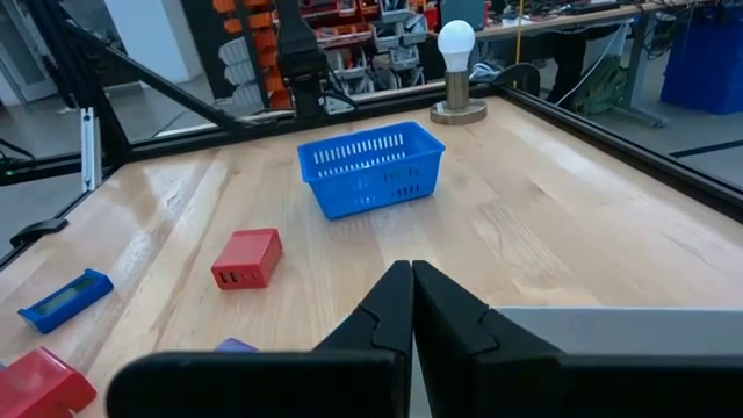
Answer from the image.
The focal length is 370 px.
### Dragging the red block at (244, 266) to the left in the image: toward the centre or away from the centre?
A. toward the centre
B. away from the centre
B

### Does the red block at (244, 266) lie within pixel columns width / 2 to width?
A. no
B. yes
A

